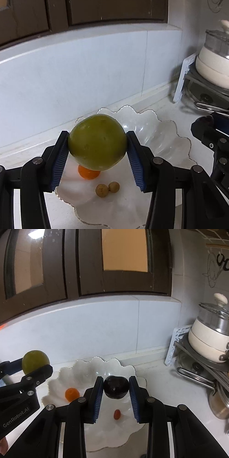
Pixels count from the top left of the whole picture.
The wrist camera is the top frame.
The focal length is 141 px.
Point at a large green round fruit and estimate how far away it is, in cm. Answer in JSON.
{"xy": [97, 143], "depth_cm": 9.3}
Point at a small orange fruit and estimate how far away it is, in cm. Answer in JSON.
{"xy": [88, 174], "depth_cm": 25.0}
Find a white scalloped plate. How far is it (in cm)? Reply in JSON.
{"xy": [163, 139], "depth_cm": 29.8}
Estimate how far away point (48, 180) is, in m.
0.06
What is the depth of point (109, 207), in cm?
20.8
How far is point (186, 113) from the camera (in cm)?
40.9
